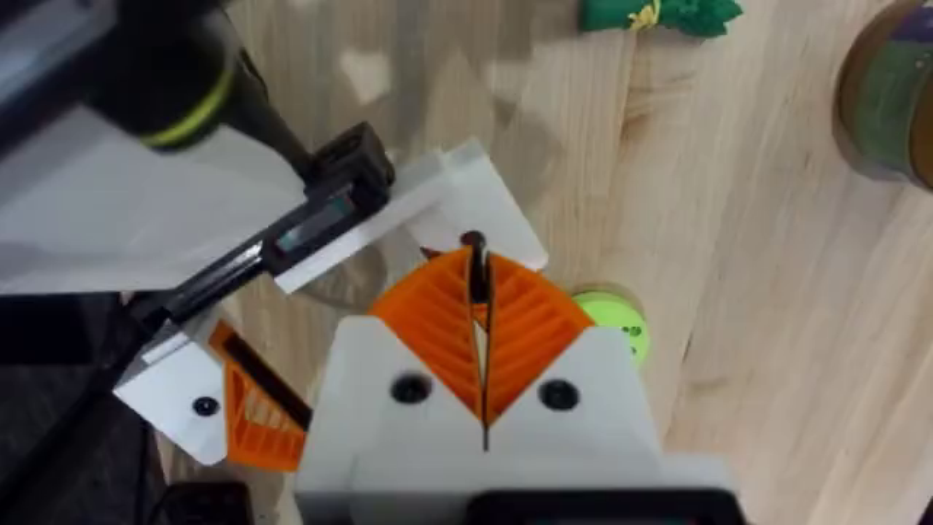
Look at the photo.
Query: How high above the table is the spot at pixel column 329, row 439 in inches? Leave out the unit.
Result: 11.5
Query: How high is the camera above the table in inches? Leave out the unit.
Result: 14.6
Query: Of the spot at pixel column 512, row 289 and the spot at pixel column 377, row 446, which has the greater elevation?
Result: spot at pixel column 377, row 446
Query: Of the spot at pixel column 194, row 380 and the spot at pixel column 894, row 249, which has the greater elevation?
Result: spot at pixel column 194, row 380
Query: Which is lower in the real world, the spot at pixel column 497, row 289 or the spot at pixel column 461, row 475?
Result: spot at pixel column 497, row 289
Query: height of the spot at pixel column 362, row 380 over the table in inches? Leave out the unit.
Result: 11.0
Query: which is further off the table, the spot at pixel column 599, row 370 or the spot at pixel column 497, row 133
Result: spot at pixel column 599, row 370
